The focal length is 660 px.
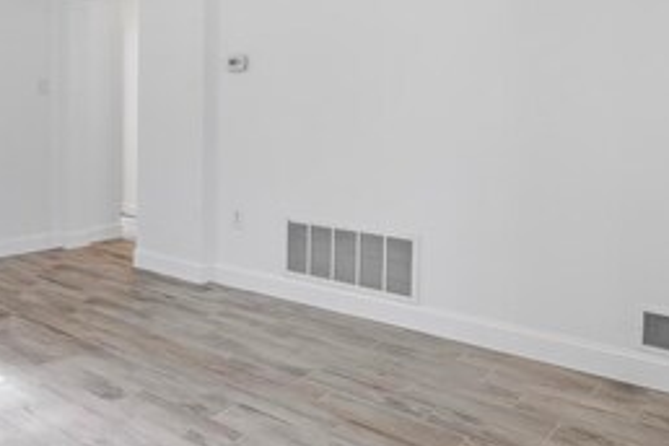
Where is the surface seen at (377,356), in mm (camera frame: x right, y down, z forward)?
(136, 598, 3364)

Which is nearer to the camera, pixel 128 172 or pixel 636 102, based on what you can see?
pixel 636 102

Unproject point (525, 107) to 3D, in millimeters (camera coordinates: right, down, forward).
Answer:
(818, -566, 3388)

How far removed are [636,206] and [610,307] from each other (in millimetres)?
450

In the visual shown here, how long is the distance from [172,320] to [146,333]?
0.27 meters

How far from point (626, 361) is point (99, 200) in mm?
3885

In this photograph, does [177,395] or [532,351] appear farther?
[532,351]

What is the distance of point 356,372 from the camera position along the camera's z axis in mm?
3143

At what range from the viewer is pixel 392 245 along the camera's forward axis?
383 cm

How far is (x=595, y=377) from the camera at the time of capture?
133 inches

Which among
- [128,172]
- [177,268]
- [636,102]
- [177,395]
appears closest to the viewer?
[177,395]

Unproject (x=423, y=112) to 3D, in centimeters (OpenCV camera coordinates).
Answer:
(41, -59, 363)

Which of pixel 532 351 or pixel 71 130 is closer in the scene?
pixel 532 351

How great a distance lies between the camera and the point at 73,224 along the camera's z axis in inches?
204

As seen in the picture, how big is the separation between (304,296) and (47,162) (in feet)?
8.02

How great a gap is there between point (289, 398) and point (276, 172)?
170 centimetres

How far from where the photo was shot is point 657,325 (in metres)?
3.26

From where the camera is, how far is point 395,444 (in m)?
2.53

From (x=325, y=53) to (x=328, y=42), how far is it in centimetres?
6

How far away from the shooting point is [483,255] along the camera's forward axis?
11.7 ft

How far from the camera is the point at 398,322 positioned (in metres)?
3.84

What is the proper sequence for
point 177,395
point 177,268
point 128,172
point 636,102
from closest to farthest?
point 177,395, point 636,102, point 177,268, point 128,172

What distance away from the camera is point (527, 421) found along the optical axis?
2.85 meters
